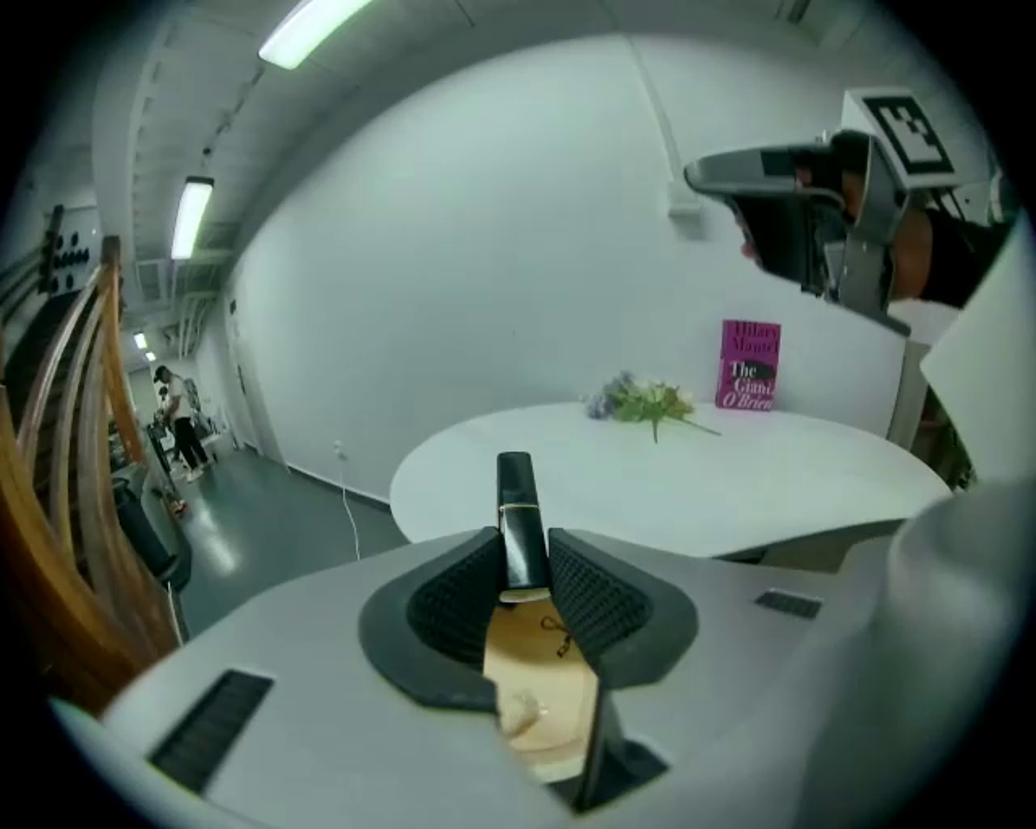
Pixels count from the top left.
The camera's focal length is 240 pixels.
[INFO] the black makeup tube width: 2 cm
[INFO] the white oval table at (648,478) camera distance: 32 cm
